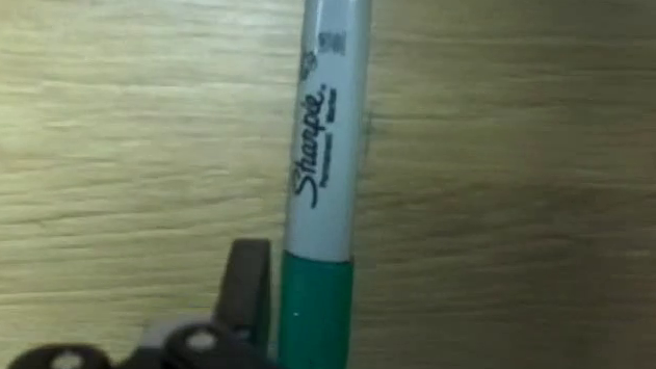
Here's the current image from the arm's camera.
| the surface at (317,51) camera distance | 21.7 centimetres |
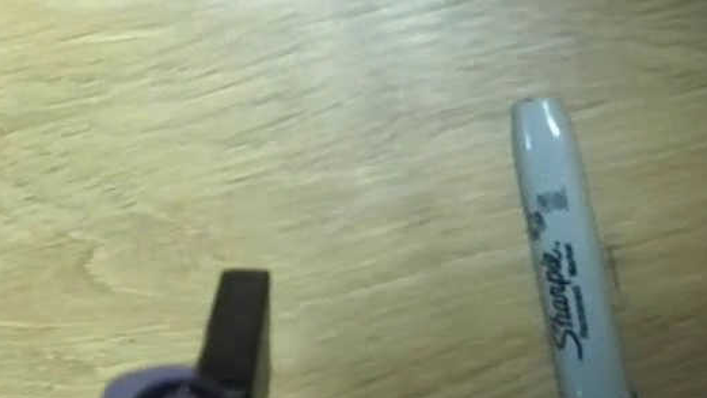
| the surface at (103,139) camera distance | 30.4 centimetres |
